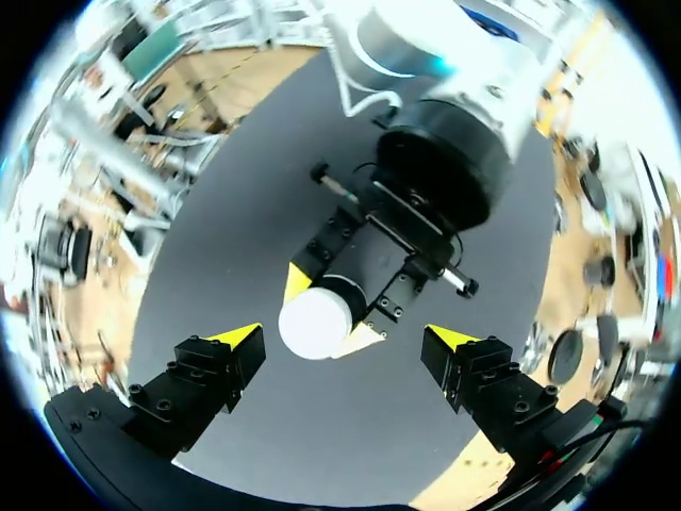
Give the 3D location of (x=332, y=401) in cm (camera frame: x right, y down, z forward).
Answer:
(-1.9, 22.5, 27.9)

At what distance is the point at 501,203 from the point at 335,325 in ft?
1.250

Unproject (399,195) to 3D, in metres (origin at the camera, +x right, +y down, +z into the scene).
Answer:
(0.036, -0.036, 0.141)

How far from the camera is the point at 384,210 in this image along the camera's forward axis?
0.145 meters

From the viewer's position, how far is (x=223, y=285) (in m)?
0.324

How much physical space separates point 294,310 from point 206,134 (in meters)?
1.314

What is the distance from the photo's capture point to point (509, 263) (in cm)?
30.6

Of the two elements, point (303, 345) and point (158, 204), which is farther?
point (158, 204)

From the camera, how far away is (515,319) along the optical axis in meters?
0.285

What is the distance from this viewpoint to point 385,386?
0.919 ft

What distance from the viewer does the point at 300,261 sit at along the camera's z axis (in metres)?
0.151

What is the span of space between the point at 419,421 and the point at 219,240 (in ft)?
1.457

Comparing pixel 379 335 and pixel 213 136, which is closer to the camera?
pixel 379 335

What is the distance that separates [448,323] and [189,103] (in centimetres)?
261.7

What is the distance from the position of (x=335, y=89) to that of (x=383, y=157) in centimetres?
41.8

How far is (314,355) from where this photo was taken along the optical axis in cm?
11.1

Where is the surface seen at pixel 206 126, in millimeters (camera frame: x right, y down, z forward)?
(-1111, -998, 1349)

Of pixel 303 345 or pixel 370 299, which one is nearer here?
pixel 303 345

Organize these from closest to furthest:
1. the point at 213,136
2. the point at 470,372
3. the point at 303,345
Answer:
the point at 470,372 < the point at 303,345 < the point at 213,136

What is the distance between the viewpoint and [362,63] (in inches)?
7.82

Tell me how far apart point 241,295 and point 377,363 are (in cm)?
22.9

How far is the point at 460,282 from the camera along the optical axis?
0.473 ft

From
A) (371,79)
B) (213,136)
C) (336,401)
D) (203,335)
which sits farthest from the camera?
(213,136)
